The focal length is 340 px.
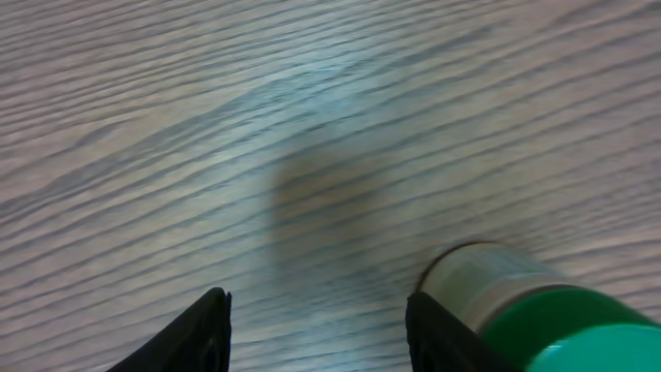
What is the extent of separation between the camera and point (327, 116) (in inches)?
6.44

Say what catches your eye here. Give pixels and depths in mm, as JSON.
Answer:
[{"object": "green-lidded jar", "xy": [538, 320], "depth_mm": 99}]

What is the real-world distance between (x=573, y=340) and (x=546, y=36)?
0.140m

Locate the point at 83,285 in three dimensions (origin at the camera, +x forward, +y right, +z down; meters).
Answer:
(0.170, -0.125, 0.052)

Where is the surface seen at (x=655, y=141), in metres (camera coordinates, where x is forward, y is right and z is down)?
(0.165, 0.163, -0.021)

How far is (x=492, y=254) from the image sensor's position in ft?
0.501

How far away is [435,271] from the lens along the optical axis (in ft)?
0.543

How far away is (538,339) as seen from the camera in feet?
0.310

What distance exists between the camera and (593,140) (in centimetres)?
16.5

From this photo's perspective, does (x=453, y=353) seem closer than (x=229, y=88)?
Yes

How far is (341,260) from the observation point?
17.0 cm

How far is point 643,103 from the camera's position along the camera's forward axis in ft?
0.537

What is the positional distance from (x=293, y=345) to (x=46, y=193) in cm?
14.6

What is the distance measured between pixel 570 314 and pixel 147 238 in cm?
17.7

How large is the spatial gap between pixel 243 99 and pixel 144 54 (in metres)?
0.052

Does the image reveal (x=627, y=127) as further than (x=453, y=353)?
Yes

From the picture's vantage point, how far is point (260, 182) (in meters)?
0.166
